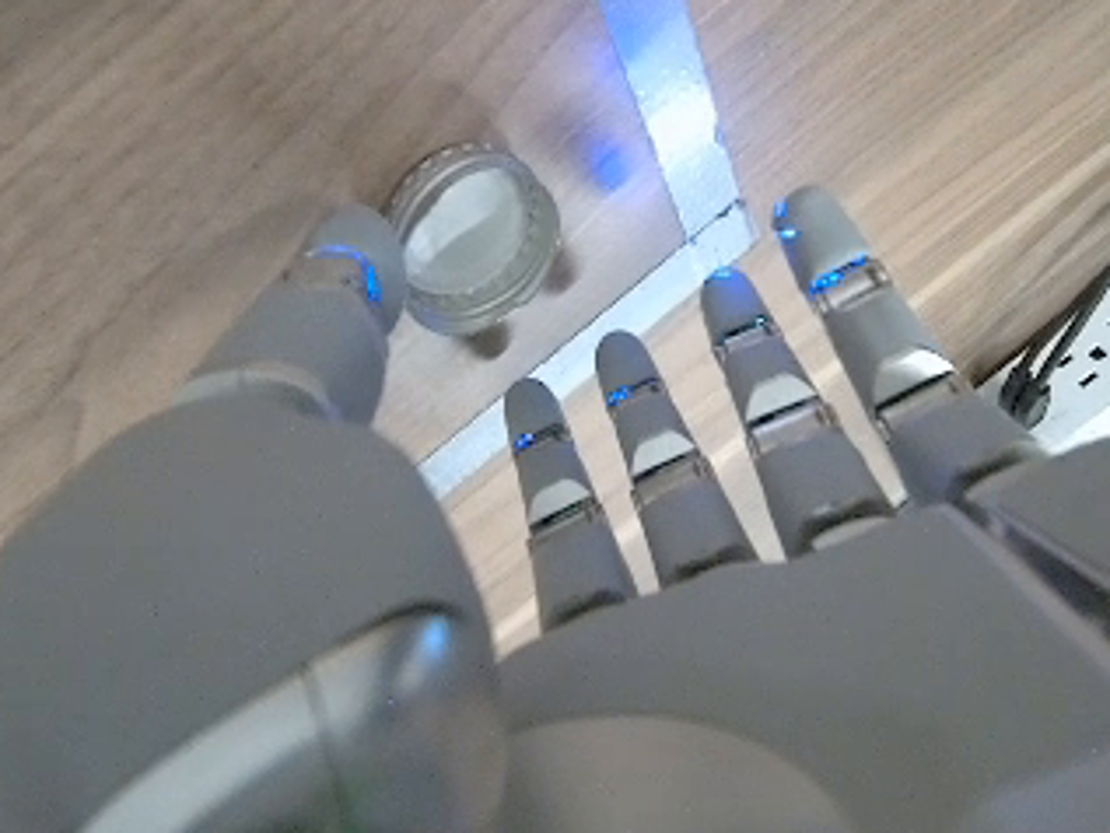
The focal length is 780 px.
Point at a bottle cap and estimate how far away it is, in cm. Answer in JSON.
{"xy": [477, 232], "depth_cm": 17.6}
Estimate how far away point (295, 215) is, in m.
0.16
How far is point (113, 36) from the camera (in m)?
0.12
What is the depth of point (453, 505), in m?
0.24
